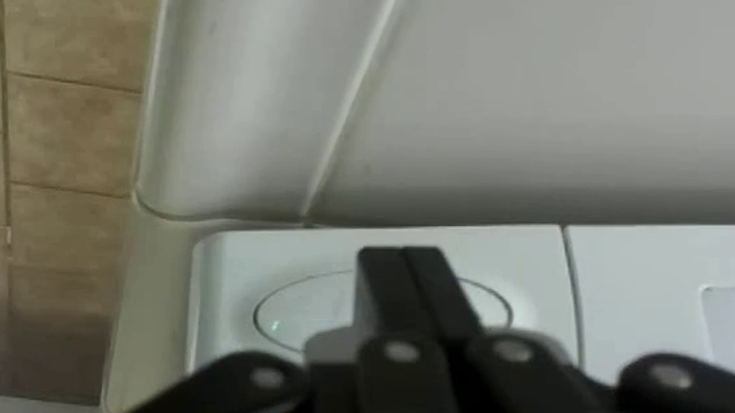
Question: Depth check: is point [168, 96] in front of point [373, 404] from the camera's point of view? Format: JSON
Answer: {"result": false}

Question: Depth check: is point [385, 136] in front of point [71, 24] from the camera's point of view? Format: JSON
Answer: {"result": true}

Question: Depth check: is the oval door button near [301, 310] in front of point [183, 288] from the camera's point of view? Format: JSON
Answer: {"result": true}

Question: Depth check: is point [318, 62] in front of point [479, 186] from the camera's point of view? Format: JSON
Answer: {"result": true}

